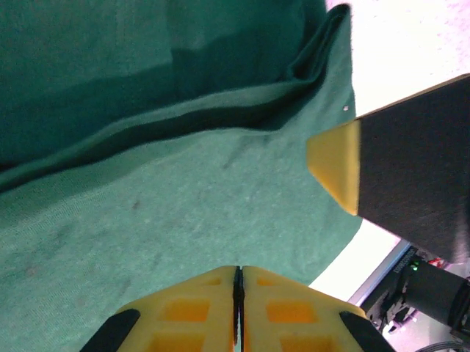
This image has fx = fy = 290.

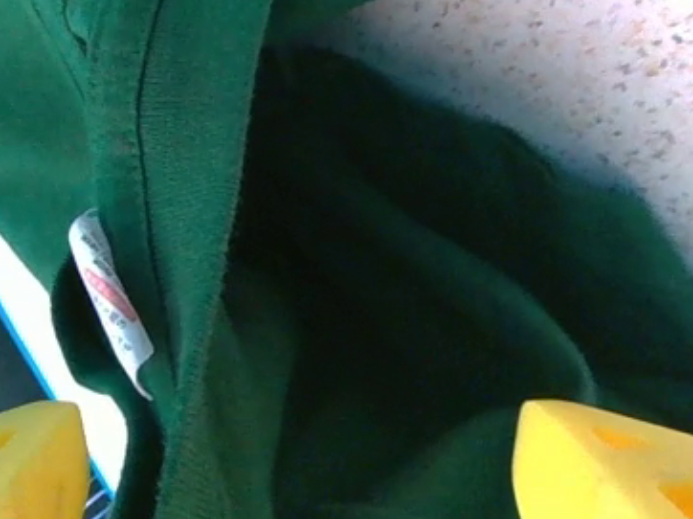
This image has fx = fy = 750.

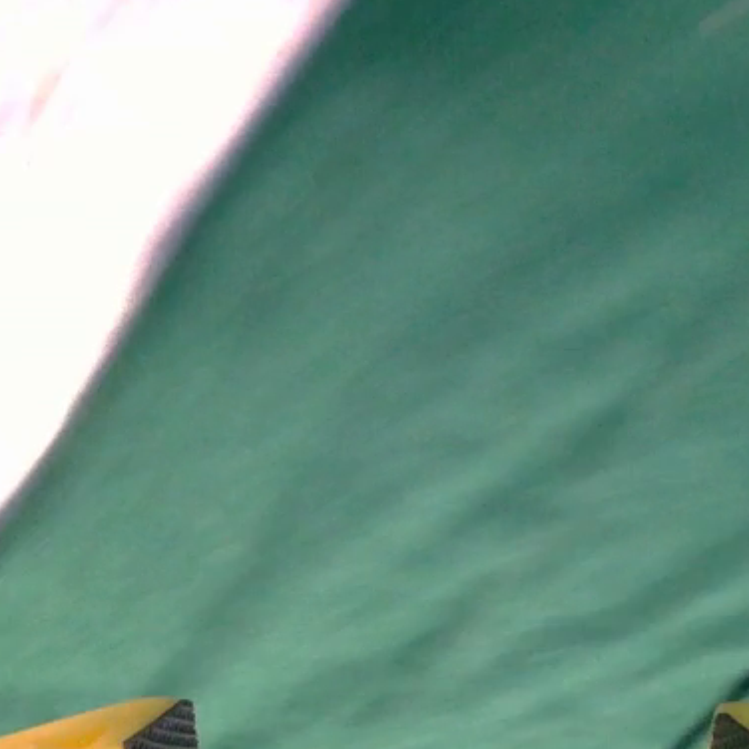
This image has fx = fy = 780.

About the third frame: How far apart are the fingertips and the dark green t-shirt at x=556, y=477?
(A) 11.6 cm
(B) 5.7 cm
A
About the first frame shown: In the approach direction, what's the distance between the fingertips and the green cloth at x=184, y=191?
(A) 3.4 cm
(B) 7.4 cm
B
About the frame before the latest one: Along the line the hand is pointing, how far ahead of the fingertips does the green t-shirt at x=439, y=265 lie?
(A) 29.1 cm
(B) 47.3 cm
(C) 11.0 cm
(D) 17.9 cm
C
